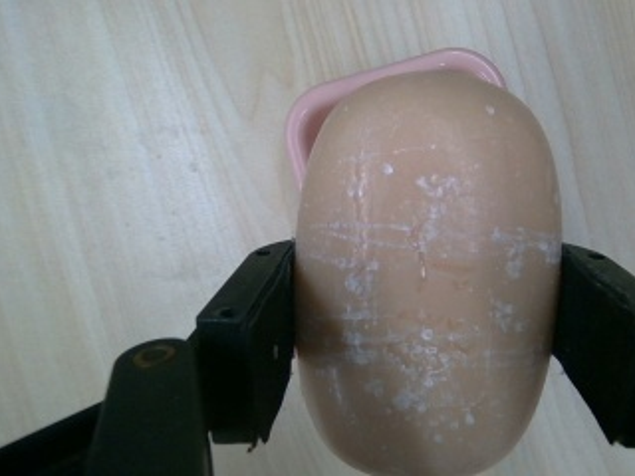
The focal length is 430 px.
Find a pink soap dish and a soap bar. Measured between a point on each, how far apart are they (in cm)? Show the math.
Pink soap dish: pixel (312, 108), depth: about 15.7 cm
Soap bar: pixel (429, 238), depth: about 7.4 cm
Difference in the image plane: about 5.8 cm
Depth difference = 15.7 - 7.4 = 8.3 cm
Total distance = sqrt(difference in the image plane^2 + depth difference^2) = sqrt(5.8^2 + 8.3^2) = 10.1 cm
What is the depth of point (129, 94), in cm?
18.9
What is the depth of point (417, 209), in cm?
7.4
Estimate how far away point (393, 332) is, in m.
0.075
